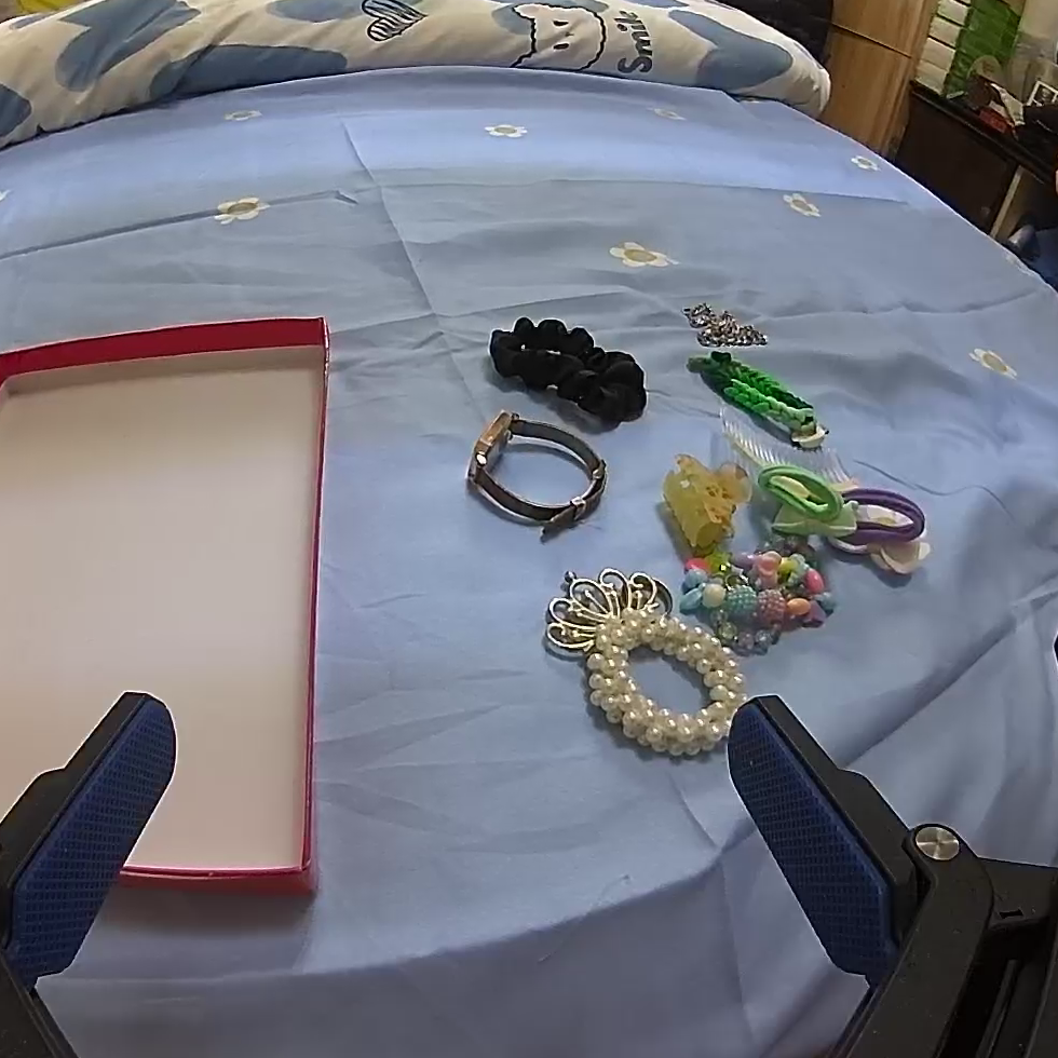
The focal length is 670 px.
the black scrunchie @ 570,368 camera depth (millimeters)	343
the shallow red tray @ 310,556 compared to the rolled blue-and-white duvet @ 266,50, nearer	shallow red tray
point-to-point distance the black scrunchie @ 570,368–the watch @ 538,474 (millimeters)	69
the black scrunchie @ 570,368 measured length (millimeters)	93
